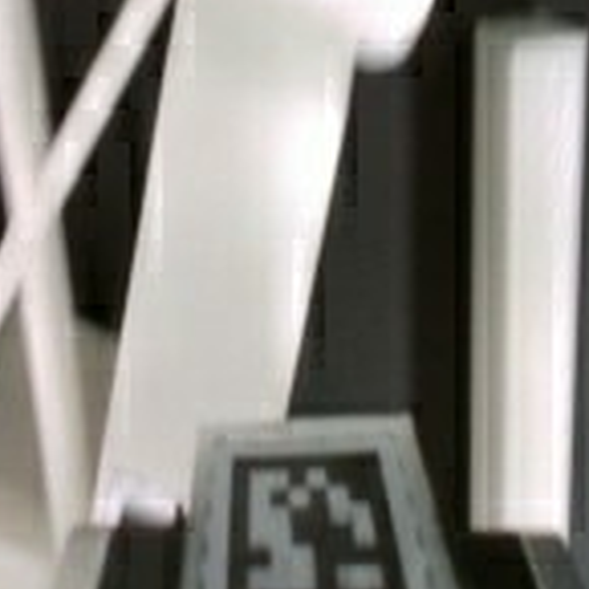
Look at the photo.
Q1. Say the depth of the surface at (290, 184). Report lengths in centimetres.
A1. 11.4 centimetres.

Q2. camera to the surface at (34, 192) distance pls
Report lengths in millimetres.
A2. 115 millimetres.

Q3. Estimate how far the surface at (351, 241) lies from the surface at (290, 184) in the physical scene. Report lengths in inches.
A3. 4.0 inches.

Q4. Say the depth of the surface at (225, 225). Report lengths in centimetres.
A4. 11.5 centimetres.

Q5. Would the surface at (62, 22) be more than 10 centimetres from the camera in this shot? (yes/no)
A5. Yes.

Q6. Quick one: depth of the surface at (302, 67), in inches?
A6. 4.4 inches.

